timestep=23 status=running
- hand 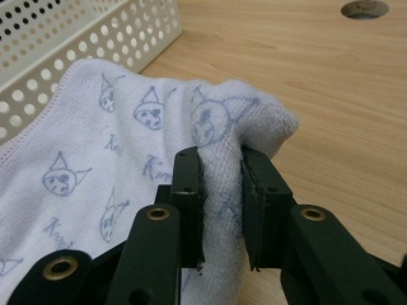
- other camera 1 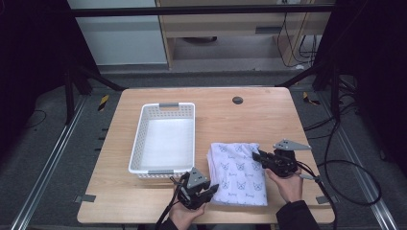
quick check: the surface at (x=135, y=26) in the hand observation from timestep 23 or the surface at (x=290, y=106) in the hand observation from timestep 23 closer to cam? The surface at (x=290, y=106) in the hand observation from timestep 23.
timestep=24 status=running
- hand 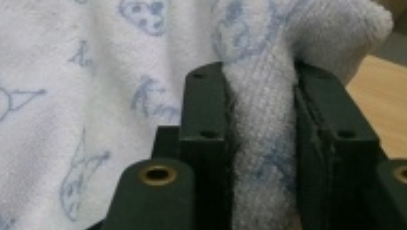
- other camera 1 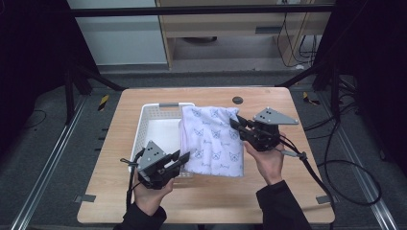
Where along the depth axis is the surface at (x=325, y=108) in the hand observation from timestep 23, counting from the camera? Around 24.1 centimeters.
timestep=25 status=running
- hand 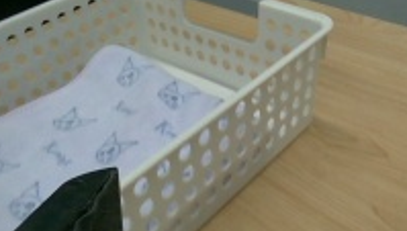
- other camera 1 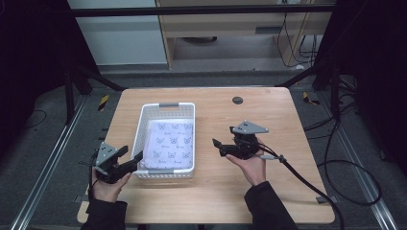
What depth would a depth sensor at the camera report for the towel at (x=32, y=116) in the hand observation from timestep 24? Around 15.6 centimeters.
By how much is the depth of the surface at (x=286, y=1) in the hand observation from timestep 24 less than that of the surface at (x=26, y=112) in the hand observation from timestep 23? 13.8 centimeters.
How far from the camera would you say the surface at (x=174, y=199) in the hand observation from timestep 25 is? Around 23.1 centimeters.
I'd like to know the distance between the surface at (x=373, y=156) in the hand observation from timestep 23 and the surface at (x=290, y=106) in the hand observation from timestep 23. Around 7.9 centimeters.
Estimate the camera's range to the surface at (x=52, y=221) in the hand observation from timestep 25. Around 7.4 centimeters.
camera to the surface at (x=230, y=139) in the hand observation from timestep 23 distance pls Around 8.8 centimeters.
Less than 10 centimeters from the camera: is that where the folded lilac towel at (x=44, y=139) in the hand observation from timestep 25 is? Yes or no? No.
